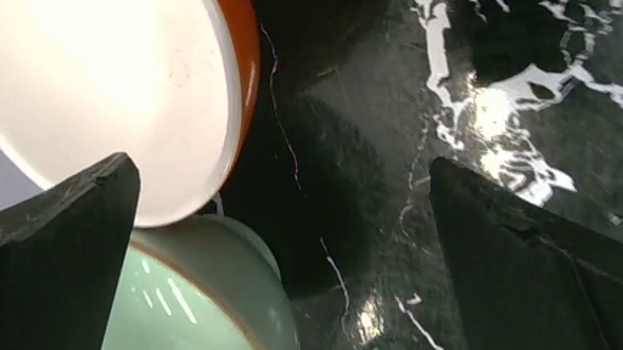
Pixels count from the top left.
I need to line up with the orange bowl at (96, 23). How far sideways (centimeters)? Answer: left by 7.2
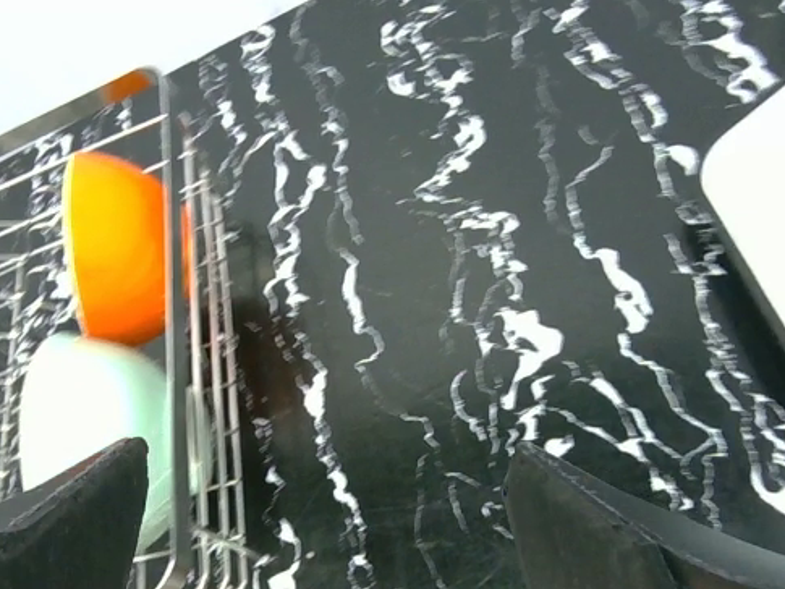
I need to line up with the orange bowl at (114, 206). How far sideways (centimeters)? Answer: left by 10.4
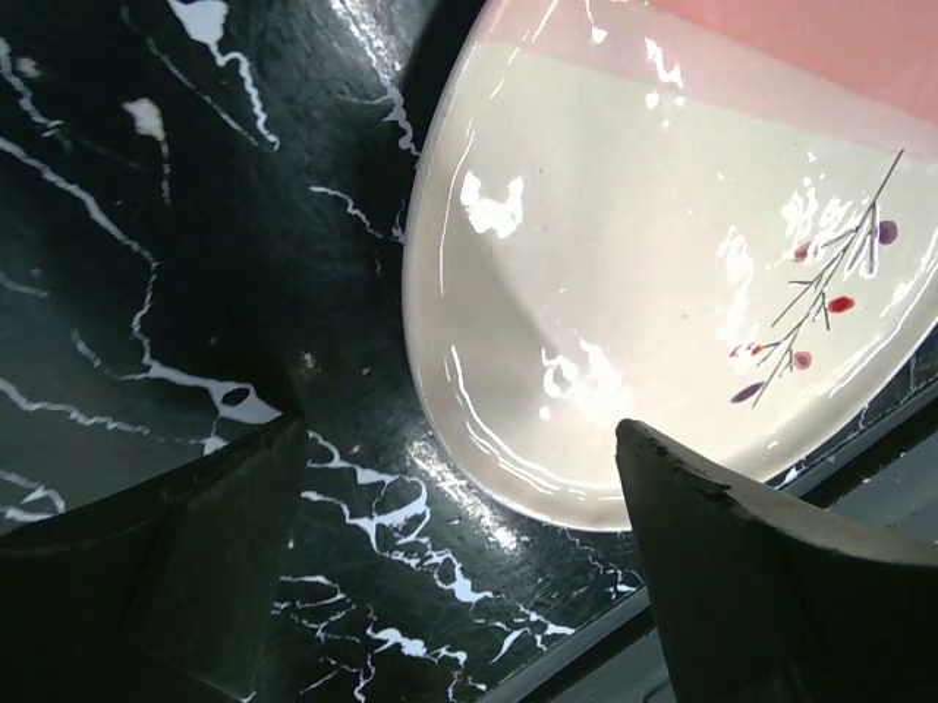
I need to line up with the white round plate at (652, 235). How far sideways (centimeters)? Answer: right by 5.0
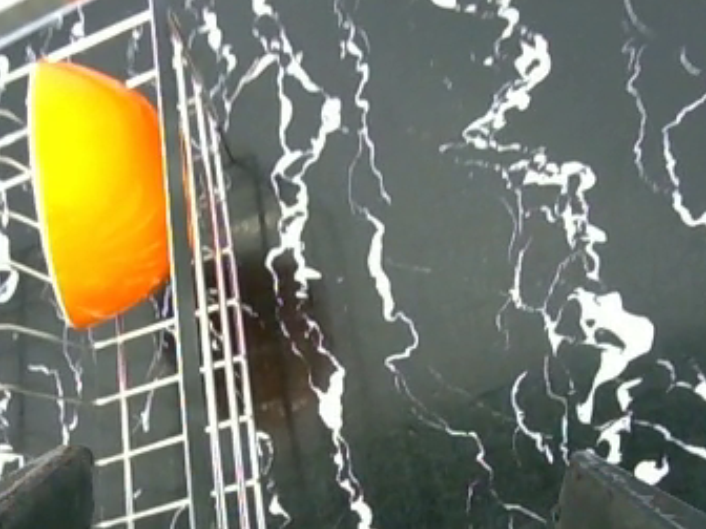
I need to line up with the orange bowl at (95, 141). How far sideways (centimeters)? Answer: left by 8.7
